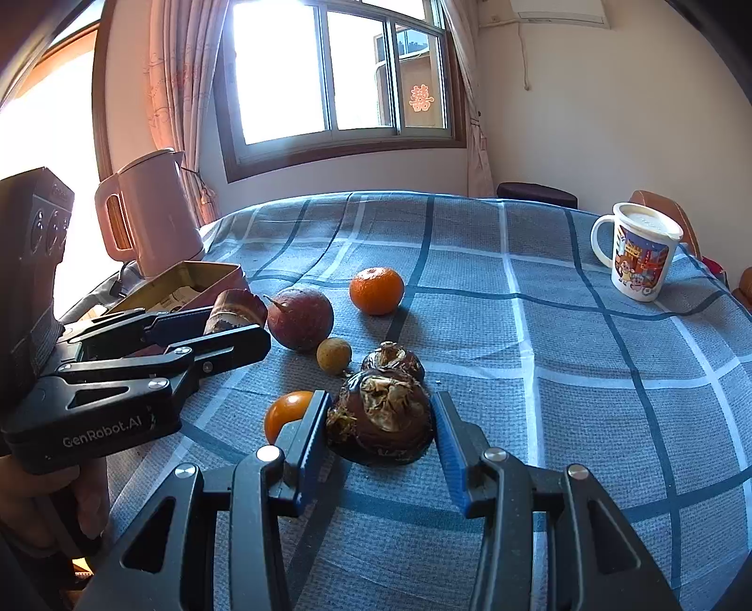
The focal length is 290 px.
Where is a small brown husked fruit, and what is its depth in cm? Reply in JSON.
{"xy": [335, 353], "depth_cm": 19.1}
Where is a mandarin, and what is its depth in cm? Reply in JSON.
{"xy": [377, 289], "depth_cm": 24.1}
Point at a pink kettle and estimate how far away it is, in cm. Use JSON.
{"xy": [152, 219], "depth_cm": 35.9}
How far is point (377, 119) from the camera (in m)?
1.487
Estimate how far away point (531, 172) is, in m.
1.901
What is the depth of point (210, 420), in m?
0.166
